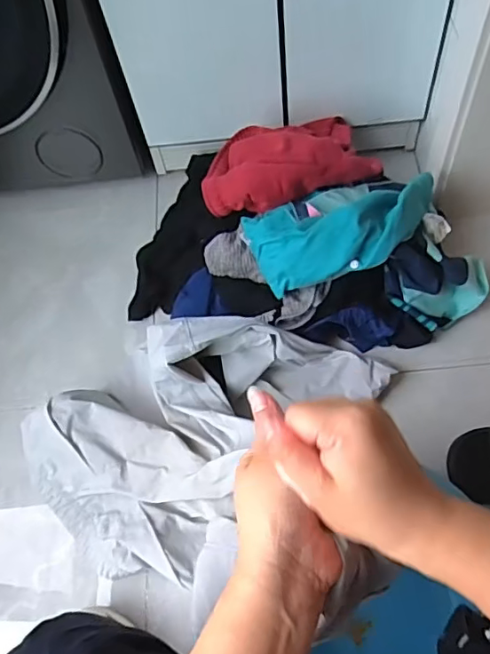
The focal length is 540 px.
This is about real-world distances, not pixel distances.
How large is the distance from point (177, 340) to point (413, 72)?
2.364 feet

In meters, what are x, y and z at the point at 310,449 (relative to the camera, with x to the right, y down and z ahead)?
(0.037, 0.069, 0.299)

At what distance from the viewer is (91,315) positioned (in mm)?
1057

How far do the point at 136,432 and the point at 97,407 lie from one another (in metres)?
0.07

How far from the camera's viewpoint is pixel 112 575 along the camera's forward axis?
0.77m

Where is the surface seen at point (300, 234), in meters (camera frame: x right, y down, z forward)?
(0.083, -0.137, 0.808)

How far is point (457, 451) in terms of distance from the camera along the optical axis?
2.625 feet

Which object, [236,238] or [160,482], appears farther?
[236,238]

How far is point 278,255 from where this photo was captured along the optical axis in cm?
83.6

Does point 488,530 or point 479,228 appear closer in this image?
point 488,530

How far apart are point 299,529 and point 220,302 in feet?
2.25

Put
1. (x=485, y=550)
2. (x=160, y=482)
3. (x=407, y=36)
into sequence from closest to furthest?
(x=485, y=550), (x=160, y=482), (x=407, y=36)

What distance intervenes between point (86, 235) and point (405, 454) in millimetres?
997

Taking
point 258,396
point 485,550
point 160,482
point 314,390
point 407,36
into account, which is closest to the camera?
point 485,550

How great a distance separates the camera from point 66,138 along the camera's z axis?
43.36 inches

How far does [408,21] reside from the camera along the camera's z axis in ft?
3.36

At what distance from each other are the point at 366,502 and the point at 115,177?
1046 millimetres

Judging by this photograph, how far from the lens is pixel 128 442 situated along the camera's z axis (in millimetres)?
843

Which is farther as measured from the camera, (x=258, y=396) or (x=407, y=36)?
(x=407, y=36)

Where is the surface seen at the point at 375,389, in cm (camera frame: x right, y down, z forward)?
(21.3, 10.3, 86.5)

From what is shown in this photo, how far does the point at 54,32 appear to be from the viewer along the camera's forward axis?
0.89 meters

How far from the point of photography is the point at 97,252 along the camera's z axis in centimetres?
115.1

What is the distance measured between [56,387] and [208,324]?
31.6 centimetres
